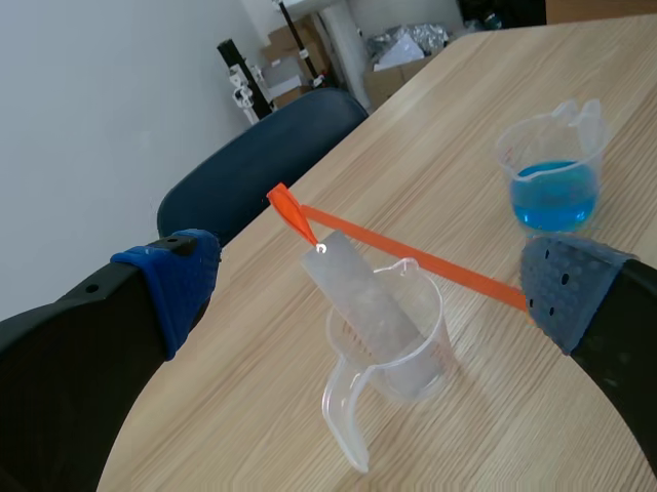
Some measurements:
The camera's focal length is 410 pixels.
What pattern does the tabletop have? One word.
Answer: Woodgrain
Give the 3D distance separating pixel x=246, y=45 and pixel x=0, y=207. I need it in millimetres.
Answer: 1573
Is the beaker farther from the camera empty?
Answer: No, partly filled
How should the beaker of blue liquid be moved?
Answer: Grip it gently and keep it upright so the liquid doesn't spill.
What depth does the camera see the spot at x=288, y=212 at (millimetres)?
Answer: 320
